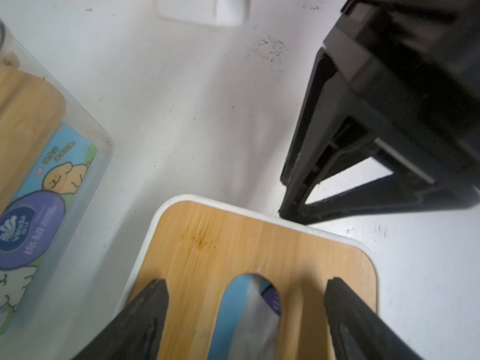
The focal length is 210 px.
[INFO] gap fingertips the cartoon-printed blue pack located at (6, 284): 16.2cm
